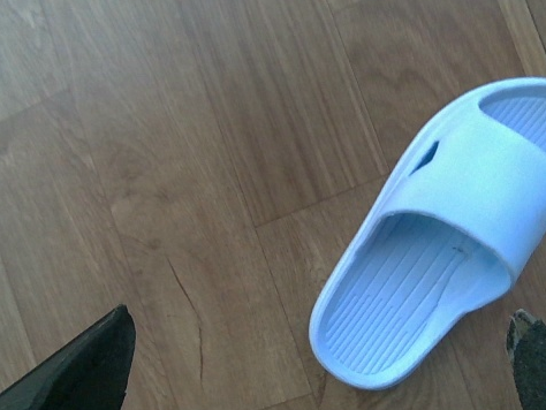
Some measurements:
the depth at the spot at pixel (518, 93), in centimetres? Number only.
29.3
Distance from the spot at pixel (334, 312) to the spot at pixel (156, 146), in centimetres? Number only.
18.2
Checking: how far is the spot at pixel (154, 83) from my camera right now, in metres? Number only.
0.356
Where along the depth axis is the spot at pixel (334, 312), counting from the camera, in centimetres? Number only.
31.0
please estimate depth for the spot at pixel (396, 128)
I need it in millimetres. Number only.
325
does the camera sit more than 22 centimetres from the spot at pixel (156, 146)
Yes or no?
Yes.
